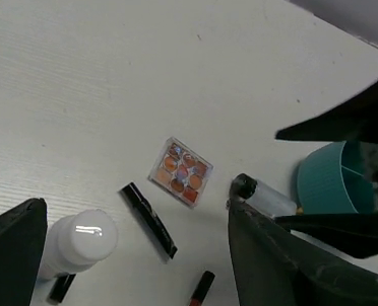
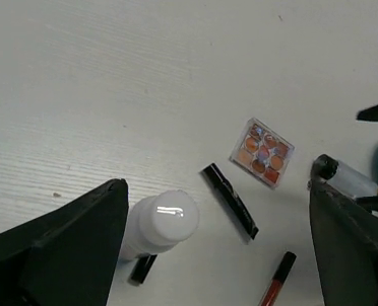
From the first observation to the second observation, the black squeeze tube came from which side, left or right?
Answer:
left
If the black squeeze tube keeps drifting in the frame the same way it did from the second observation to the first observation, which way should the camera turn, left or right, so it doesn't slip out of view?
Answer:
left
